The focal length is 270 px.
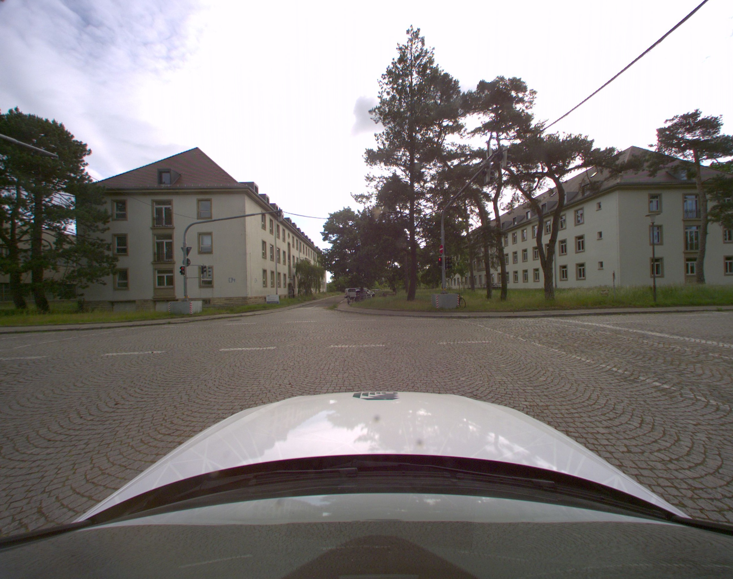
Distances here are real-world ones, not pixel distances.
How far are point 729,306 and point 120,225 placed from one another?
155 feet

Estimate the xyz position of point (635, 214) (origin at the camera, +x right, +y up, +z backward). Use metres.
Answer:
(28.75, 7.88, -29.83)

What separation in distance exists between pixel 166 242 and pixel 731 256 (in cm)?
6267

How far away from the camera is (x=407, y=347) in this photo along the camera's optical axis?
7.16m

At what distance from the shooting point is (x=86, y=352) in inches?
296

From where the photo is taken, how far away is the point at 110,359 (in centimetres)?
666

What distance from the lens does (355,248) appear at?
34.9 metres

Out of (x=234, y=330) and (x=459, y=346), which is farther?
(x=234, y=330)

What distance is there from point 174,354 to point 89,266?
2558cm

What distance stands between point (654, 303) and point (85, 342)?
88.8 feet

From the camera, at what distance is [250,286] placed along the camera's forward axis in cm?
2902

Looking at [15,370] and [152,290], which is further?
[152,290]

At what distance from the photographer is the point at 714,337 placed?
7563 millimetres

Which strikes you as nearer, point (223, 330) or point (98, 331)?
point (223, 330)

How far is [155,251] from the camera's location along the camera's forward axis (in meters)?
28.1

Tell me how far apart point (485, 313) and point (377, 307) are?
7980mm

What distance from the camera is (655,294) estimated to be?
18.0 metres

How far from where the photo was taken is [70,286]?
75.1 ft

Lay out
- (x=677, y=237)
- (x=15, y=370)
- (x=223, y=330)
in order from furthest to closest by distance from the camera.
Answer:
(x=677, y=237), (x=223, y=330), (x=15, y=370)

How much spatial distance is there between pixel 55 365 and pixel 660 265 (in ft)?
151

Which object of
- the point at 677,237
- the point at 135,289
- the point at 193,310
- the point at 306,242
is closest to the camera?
the point at 193,310

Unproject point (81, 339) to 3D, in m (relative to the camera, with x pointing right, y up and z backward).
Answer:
(-10.48, -1.84, -9.90)

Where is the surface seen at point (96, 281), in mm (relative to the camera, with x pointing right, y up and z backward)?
(-24539, 599, -24461)
